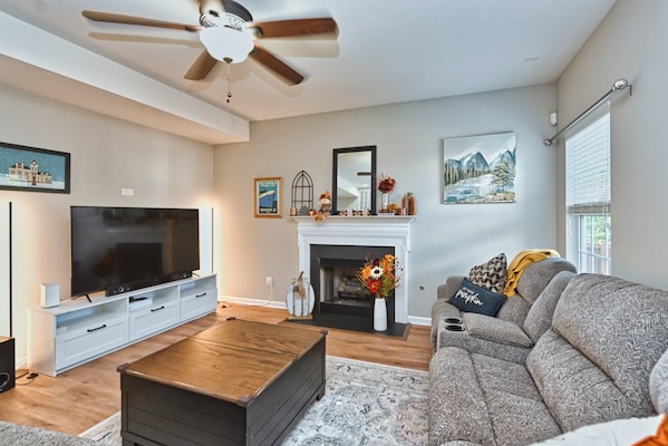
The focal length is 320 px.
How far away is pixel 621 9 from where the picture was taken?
2.08 metres

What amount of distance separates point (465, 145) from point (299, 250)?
2.47 meters

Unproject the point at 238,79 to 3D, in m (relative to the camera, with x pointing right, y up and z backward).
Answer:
(-0.97, 1.45, -3.27)

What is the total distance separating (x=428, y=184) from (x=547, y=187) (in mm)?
1207

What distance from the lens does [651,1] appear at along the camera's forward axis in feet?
5.83

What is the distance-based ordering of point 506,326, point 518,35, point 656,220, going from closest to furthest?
point 656,220 < point 506,326 < point 518,35

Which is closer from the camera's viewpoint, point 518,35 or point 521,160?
point 518,35

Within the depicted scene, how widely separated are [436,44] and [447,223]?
1.92 metres

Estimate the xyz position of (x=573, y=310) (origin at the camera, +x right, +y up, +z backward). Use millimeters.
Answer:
(1174, -429, -1569)

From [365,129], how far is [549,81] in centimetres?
201

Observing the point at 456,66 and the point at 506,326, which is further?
the point at 456,66

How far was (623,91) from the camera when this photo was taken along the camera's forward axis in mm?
2039

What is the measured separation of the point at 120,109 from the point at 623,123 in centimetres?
426

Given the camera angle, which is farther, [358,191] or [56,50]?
[358,191]

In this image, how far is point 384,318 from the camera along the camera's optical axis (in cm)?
367

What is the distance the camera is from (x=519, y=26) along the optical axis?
2403 mm

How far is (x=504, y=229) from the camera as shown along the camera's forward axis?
3.55 m

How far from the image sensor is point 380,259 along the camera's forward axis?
404cm

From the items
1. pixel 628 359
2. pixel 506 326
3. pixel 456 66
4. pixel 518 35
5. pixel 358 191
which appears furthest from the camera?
pixel 358 191

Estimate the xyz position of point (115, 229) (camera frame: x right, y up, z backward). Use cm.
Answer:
(-220, -6, -324)

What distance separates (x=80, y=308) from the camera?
9.14ft

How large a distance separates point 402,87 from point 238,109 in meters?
2.10

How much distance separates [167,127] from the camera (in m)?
3.99
